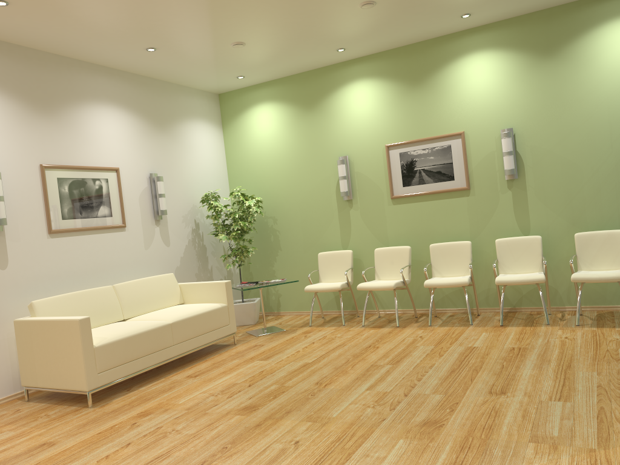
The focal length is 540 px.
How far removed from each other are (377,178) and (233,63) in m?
2.31

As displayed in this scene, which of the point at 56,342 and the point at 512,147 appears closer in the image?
the point at 56,342

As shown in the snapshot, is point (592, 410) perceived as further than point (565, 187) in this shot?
No

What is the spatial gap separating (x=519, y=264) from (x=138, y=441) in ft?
14.4

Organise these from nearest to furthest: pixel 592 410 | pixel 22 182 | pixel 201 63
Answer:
pixel 592 410 < pixel 22 182 < pixel 201 63

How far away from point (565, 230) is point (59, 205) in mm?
5428

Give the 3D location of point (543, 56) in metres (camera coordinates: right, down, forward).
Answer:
(2.58, -1.95, 5.94)

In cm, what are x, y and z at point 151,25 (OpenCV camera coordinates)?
(-152, -198, 515)

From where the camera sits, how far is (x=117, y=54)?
230 inches

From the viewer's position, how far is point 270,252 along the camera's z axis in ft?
25.6

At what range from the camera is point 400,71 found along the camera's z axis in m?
6.71

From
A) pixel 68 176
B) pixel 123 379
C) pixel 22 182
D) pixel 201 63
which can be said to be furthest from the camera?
pixel 201 63

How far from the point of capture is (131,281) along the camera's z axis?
230 inches

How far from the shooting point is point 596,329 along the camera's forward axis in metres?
5.09

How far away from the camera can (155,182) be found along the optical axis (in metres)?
6.60

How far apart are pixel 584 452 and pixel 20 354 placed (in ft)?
14.6

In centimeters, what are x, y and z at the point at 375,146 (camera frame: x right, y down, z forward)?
(84, -111, 694)

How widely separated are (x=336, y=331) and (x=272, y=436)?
116 inches

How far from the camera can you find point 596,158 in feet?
18.9

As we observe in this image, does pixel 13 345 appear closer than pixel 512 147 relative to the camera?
Yes

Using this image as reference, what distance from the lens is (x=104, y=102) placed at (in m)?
6.13

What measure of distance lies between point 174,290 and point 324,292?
214 centimetres

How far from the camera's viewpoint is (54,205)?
5.45 metres
